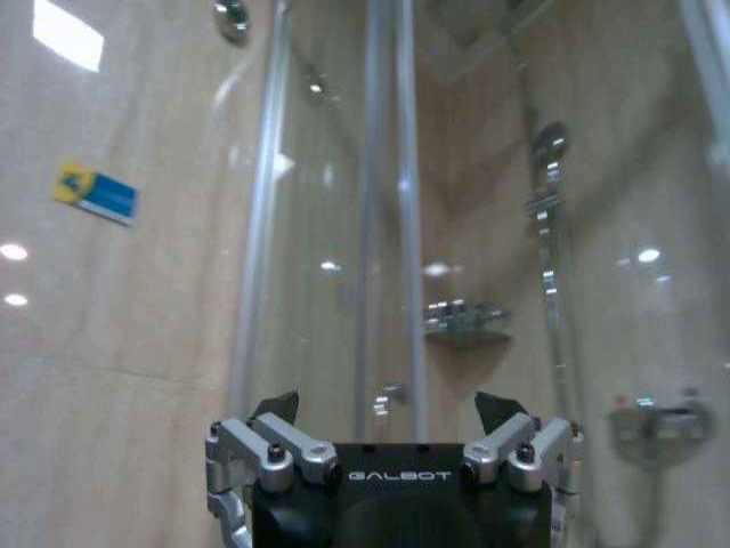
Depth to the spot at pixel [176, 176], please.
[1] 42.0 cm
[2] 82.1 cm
[2] 82.1 cm
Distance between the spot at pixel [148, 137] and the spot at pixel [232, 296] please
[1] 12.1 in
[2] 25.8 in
[1] 12.1 in
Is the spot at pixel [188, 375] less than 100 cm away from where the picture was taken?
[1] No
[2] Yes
[2] Yes
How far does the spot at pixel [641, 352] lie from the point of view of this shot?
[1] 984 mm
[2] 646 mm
[1] 984 mm
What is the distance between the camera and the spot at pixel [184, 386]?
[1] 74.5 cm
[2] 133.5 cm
[1] 74.5 cm
